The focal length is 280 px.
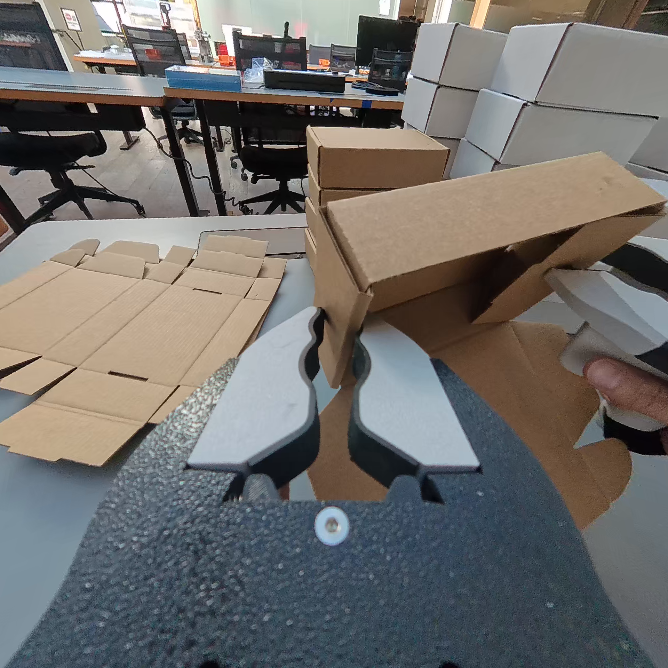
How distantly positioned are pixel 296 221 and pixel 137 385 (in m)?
0.414

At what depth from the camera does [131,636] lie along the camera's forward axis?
38 mm

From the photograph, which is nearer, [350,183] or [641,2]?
[350,183]

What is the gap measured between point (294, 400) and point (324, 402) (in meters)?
0.199

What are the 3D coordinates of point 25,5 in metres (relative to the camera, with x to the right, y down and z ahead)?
(-1.635, -1.738, 1.484)

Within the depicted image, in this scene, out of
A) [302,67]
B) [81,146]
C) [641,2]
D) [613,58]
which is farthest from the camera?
[641,2]

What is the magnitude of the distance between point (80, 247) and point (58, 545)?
40.4cm

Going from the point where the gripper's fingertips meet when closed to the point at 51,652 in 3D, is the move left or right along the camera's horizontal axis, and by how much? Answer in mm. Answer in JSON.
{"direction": "left", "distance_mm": 39}

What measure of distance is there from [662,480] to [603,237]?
251mm

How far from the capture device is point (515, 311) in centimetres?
19.8

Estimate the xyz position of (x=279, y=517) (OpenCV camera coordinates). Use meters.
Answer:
(-0.010, 0.033, 0.050)

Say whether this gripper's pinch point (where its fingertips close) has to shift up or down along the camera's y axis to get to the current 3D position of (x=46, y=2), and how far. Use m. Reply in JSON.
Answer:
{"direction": "up", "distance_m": 5.270}

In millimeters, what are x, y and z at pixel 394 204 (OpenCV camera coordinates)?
(23, -48, 104)

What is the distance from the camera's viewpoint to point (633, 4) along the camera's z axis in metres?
4.504

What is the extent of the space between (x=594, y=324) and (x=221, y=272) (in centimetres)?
40.3

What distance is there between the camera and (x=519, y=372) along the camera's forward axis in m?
0.190

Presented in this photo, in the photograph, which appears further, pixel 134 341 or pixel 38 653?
pixel 134 341

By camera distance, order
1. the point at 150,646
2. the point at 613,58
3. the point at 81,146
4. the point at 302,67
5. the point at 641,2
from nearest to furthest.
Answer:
the point at 150,646 → the point at 613,58 → the point at 81,146 → the point at 302,67 → the point at 641,2

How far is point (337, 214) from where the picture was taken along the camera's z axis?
0.327 feet

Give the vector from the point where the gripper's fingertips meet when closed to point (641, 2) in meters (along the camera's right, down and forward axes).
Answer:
(4.855, -5.212, 4.278)

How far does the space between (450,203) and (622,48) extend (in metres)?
0.326

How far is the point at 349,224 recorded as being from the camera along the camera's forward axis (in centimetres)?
9.8

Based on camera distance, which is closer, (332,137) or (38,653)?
(38,653)

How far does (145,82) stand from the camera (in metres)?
1.461

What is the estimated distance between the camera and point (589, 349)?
15.5 cm

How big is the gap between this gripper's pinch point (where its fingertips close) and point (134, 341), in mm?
266

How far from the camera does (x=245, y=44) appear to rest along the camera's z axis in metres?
1.701
